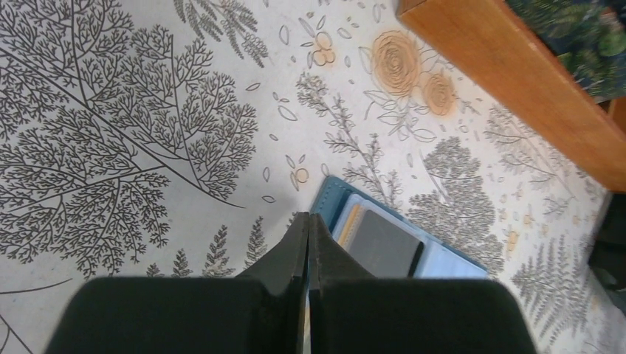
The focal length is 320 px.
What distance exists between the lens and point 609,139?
24.3 cm

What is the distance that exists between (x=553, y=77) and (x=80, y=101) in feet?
0.82

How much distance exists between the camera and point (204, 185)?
0.14m

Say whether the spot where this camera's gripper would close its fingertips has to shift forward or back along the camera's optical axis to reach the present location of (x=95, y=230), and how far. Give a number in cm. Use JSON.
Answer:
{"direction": "back", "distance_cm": 2.7}

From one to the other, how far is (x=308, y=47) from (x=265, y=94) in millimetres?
36

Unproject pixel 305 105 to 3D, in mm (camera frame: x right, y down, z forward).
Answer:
(-4, -38, 163)

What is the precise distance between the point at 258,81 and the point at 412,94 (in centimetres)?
10.0

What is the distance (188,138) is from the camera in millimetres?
137

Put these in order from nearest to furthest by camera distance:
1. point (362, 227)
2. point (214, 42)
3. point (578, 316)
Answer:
point (214, 42) → point (362, 227) → point (578, 316)

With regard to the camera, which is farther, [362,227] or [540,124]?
[540,124]

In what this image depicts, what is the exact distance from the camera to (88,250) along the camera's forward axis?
12.1 centimetres

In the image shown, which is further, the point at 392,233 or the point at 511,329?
the point at 392,233

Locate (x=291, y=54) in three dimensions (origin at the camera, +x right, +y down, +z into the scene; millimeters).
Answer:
(-12, -63, 158)

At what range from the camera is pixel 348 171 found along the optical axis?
178 mm

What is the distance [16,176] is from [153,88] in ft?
0.19

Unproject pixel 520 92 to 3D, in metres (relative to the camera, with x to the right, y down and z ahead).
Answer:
(0.144, -0.062, 0.220)

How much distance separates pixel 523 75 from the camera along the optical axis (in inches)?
7.92

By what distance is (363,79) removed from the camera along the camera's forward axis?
7.09 inches

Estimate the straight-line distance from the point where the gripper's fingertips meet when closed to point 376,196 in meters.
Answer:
0.06

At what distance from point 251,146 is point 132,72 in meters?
0.06

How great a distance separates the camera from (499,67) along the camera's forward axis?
0.661 ft

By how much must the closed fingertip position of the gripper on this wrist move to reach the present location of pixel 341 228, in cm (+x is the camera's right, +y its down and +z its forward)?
(1.7, 0.7, 2.2)

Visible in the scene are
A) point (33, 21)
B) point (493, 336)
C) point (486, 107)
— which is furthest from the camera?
point (486, 107)

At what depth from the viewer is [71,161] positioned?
0.386ft

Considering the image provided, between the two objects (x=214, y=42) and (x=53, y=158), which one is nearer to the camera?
(x=53, y=158)

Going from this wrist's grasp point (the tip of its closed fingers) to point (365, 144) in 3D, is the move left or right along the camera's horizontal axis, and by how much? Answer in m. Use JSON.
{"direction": "right", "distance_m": 0.031}

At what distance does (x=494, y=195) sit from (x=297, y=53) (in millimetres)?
187
